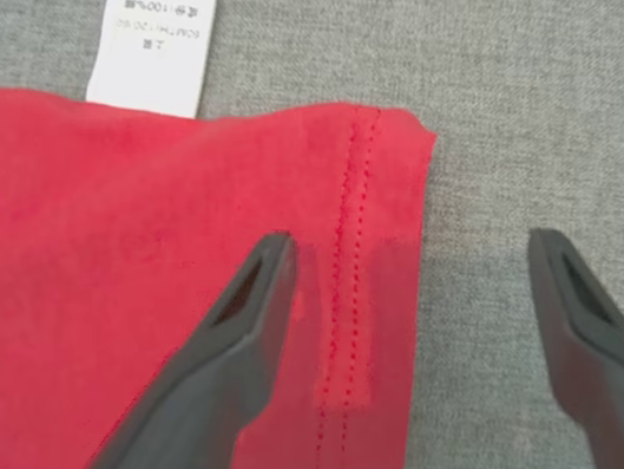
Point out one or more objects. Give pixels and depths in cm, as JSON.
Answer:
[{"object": "red hem", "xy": [354, 248], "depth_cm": 12.2}]

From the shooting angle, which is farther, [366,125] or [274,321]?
[366,125]

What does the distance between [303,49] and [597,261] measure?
8.8cm

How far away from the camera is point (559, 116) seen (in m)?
0.134

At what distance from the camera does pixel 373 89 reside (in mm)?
139

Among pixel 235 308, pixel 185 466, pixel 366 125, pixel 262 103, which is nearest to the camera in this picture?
pixel 185 466

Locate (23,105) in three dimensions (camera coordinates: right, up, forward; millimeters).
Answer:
(-65, 30, 140)

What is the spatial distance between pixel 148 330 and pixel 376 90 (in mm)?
76

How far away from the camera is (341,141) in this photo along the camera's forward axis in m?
0.121

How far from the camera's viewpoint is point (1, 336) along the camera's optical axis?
13.7 cm

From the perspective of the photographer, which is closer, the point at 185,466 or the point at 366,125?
the point at 185,466

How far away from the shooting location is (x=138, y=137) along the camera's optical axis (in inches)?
5.45

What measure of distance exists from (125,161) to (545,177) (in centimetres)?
9.8

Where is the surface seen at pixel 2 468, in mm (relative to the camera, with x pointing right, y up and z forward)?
(-67, -51, 138)

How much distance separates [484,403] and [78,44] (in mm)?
130

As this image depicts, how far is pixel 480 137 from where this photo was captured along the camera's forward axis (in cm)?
13.6

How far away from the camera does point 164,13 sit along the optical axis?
140 millimetres

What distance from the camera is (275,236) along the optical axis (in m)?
0.105
